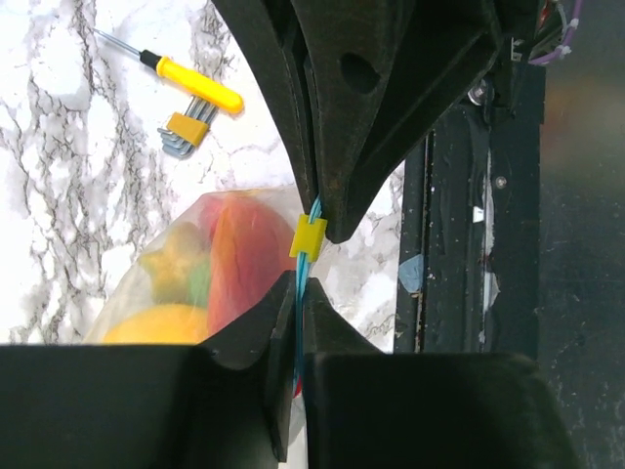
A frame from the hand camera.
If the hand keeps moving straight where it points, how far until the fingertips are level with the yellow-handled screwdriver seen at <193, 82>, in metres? 0.250 m.
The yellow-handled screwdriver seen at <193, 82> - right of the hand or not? No.
